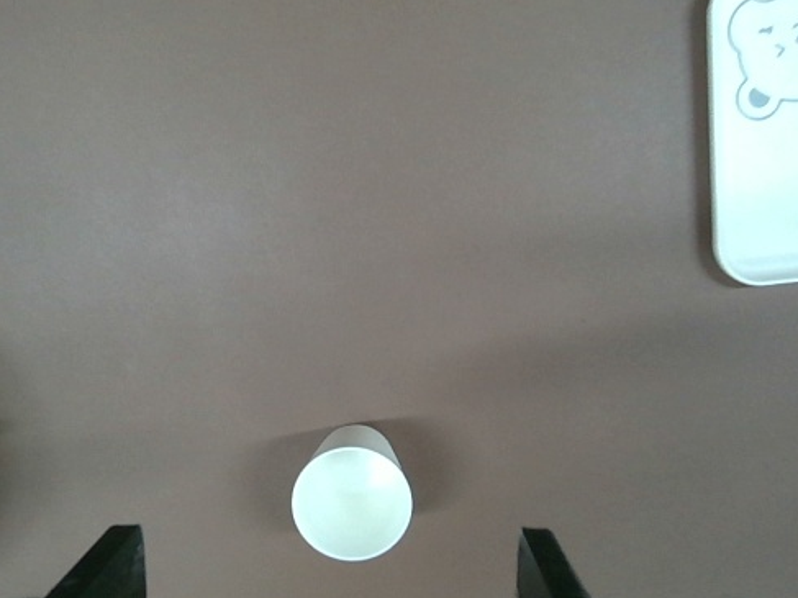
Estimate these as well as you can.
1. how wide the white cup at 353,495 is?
A grasp on the white cup at 353,495 requires a jaw opening of about 7.7 centimetres.
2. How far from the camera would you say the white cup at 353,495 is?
The white cup at 353,495 appears at a camera distance of 40.1 centimetres.
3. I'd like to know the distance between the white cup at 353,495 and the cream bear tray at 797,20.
The direct distance between the white cup at 353,495 and the cream bear tray at 797,20 works out to 44.2 centimetres.
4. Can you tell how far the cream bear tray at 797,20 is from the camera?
The cream bear tray at 797,20 lies at roughly 43.5 centimetres from the camera.
